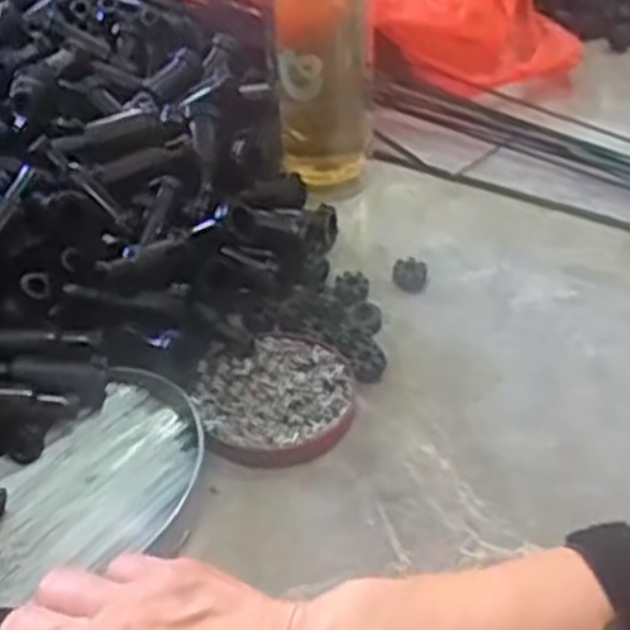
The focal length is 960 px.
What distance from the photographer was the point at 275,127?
23.97 inches

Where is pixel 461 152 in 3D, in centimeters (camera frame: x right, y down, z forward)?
(9.7, -10.8, 64.4)

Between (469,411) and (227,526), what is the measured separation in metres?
0.13

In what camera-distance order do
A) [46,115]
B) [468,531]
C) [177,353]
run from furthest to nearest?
[46,115] > [177,353] > [468,531]

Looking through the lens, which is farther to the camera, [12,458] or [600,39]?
[600,39]

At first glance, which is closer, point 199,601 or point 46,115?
point 199,601

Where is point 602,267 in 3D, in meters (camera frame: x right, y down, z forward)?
(0.164, -0.027, 0.552)

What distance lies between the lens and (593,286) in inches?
21.37

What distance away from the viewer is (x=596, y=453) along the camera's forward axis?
0.45 meters

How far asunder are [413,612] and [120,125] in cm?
32.8

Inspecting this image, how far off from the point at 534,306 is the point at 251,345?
0.16 meters

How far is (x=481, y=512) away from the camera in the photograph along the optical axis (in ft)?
1.40

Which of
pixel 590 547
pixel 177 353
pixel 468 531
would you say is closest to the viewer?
pixel 590 547

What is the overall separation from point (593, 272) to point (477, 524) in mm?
193

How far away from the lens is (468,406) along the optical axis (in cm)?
47.7

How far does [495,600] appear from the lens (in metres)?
0.31

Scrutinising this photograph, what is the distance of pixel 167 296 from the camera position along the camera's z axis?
46.8 centimetres

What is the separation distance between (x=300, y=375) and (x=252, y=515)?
8.2 cm

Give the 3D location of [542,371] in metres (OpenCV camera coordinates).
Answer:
(0.116, 0.029, 0.496)

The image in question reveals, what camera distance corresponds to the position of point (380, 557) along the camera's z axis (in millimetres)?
412

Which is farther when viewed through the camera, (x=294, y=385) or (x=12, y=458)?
(x=294, y=385)

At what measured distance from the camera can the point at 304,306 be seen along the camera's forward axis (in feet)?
1.69

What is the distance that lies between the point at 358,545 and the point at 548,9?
1.671 feet
